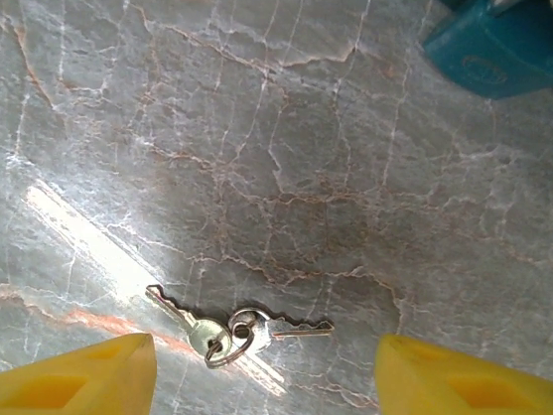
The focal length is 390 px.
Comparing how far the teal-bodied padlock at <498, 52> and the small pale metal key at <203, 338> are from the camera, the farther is the small pale metal key.
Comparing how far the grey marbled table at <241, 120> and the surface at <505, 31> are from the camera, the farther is the grey marbled table at <241, 120>.
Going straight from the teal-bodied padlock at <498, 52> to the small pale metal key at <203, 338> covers 10.3 cm.
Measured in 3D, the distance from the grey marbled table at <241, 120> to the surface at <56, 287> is 7.6 cm.
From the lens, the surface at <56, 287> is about 11.6 cm away.
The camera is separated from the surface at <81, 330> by 11.8 cm.
